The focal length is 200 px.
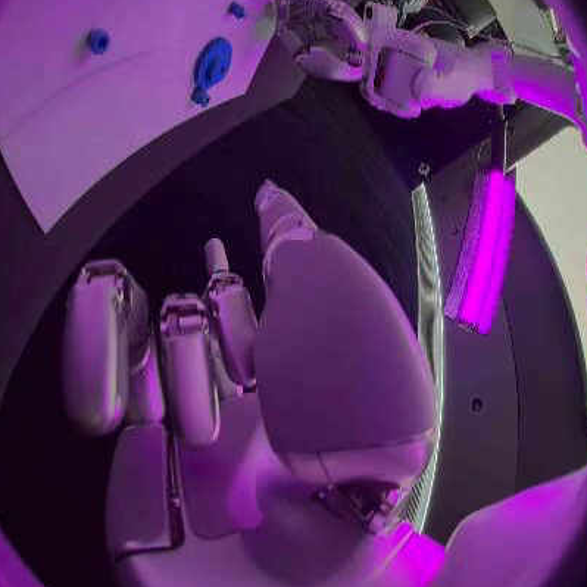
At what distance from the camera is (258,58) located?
0.820 ft

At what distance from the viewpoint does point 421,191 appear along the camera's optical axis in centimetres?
222.9

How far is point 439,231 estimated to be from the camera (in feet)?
5.829

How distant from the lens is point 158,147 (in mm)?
219

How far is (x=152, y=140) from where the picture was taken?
7.67 inches

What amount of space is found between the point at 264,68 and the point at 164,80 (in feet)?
0.898

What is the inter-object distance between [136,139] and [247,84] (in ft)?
0.830

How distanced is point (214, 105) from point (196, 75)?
0.351ft

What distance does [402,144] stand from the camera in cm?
212.3

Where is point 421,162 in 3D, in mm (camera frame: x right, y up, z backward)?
(1767, 1364, -2162)

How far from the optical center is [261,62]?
276mm

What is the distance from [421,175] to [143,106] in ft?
10.035

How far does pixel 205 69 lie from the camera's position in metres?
0.163

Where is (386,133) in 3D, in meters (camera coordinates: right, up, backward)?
(1.239, 1.618, -2.094)

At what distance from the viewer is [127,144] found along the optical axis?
150 millimetres

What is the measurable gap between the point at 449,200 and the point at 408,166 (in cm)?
71.3

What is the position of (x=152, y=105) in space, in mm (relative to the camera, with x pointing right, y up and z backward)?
(-154, 168, -144)
